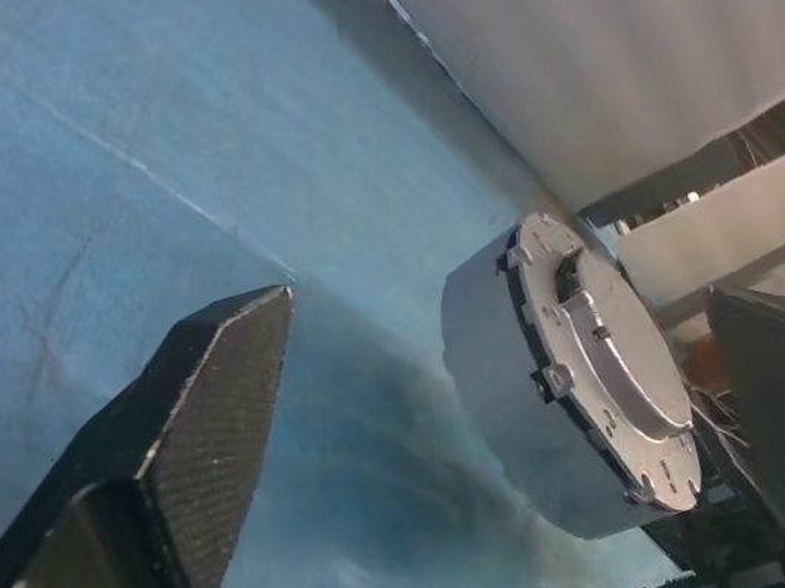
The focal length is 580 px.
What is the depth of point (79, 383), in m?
0.129
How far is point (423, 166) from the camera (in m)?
0.431
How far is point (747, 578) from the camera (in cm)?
20.8
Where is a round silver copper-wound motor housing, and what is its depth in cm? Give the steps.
Pixel: (561, 365)
Endpoints: (488, 245), (653, 518)
Size in pixels = √((653 − 488)² + (518 − 245)²) = 319 px
Real size ≈ 9.1 cm
Distance from the camera = focal length × real size / size in pixels = 580 × 9.1 / 319 = 16.5 cm
